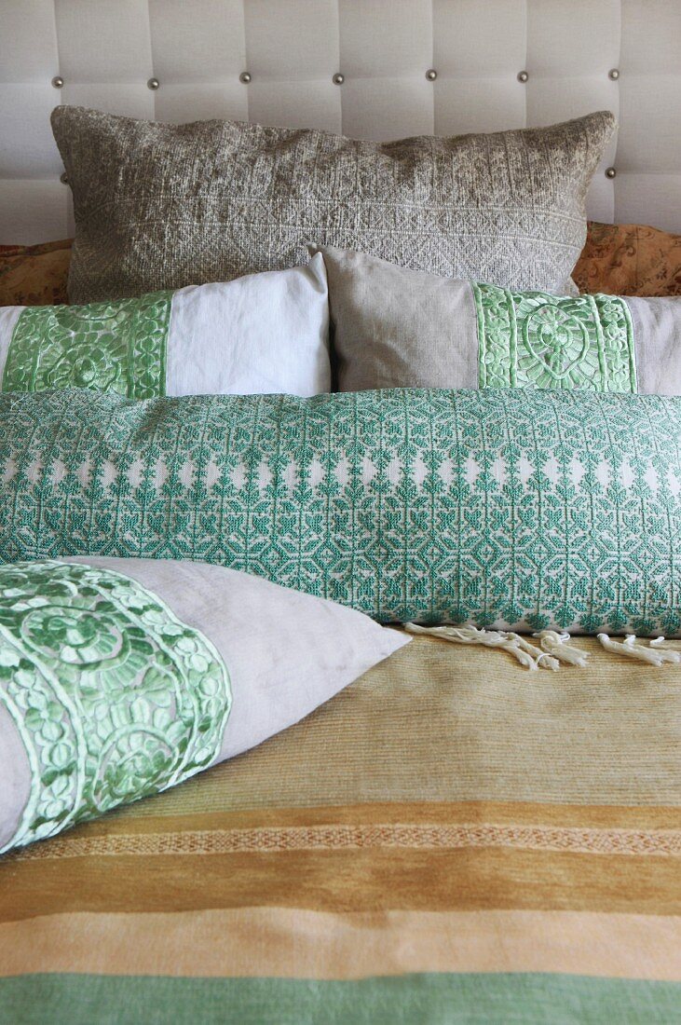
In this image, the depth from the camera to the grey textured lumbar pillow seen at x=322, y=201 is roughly 1.67m.
